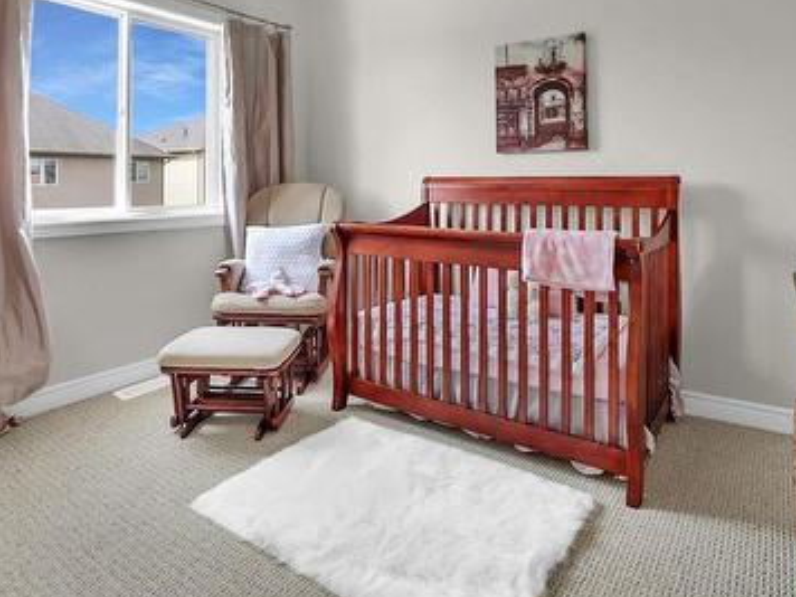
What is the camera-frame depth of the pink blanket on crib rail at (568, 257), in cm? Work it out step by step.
Edges: (520, 259), (615, 261)
Actual size parallel to the image plane ~ 31.1 cm
Apparent size = sqrt((615 - 520)**2 + (261 - 259)**2) = 95 px
Focal length ~ 540 px
Distance = focal length * actual size / apparent size = 540 * 31.1 / 95 = 176.8 cm
